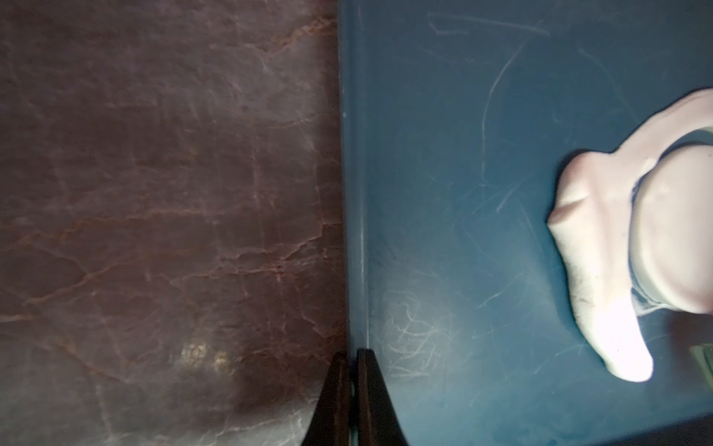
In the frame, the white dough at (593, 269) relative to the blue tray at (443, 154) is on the right.
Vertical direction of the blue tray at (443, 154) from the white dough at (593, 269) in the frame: up
